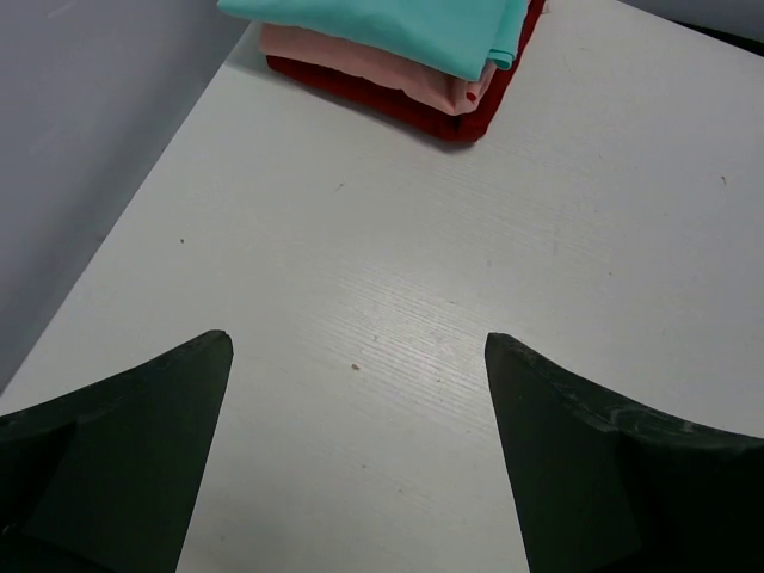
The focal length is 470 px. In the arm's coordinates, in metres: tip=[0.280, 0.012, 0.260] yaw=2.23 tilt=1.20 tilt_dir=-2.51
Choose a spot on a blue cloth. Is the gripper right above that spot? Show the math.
Blue cloth: at (449, 36)
Spot straight below the gripper: (341, 405)
Error right in the image ≈ 0.075 m
Error up in the image ≈ 0.277 m
Image right, in the arm's axes = (cos(yaw), sin(yaw)) = (cos(2.23), sin(2.23)) = (-0.612, 0.790)
Image up, in the arm's axes = (-sin(yaw), cos(yaw)) = (-0.790, -0.612)
Move = error right · image right + error up · image up = 0.075 · (-0.612, 0.790) + 0.277 · (-0.790, -0.612) = (-0.265, -0.110) m
Goal = tip + move = (0.280, 0.012) + (-0.265, -0.110) = (0.015, -0.098) m
Distance to move = √((-0.265)² + (-0.110)²) = 0.287 m
Lined up (within 0.02 m)? 0.287 ≥ 0.02, so no
